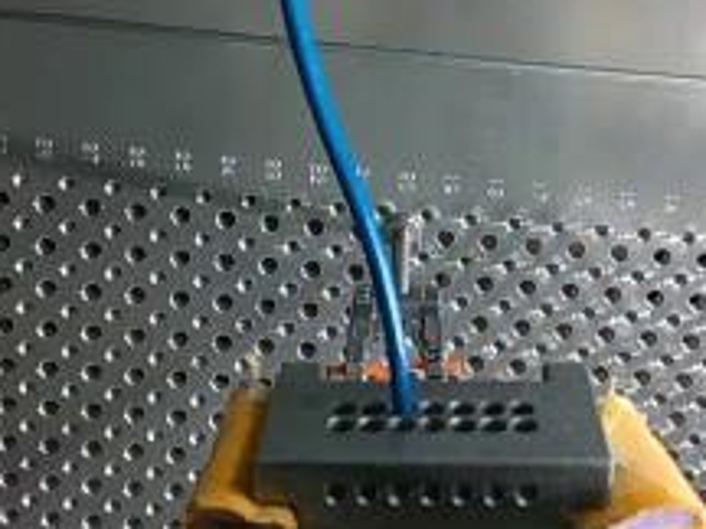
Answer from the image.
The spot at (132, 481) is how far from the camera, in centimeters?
The spot at (132, 481) sits about 49.2 centimeters away.
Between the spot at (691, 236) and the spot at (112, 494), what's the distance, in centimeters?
30.4 centimeters
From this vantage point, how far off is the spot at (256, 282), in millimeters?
Close to 456 millimeters.
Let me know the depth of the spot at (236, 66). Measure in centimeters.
Its depth is about 42.9 centimeters.
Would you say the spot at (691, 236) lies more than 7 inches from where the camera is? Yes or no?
yes
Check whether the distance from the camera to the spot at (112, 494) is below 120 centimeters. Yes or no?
yes
